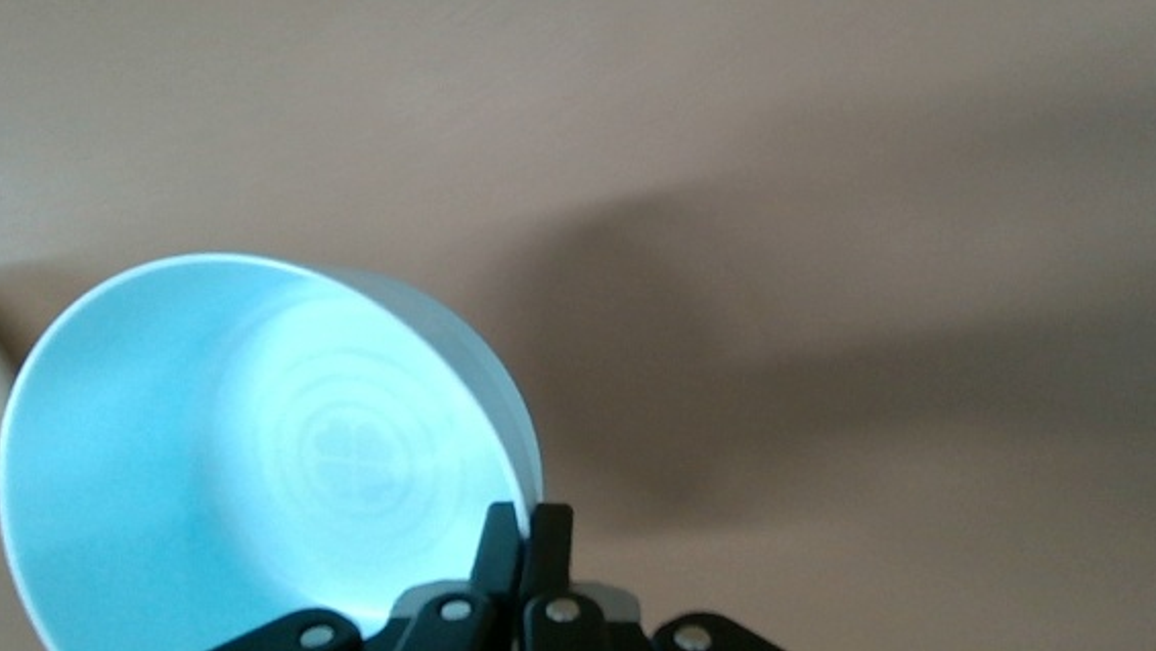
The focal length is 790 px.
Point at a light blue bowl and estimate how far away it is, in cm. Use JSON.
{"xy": [246, 439], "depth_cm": 20.0}
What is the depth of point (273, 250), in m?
0.304
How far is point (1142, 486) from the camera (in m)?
0.242
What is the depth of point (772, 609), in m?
0.286
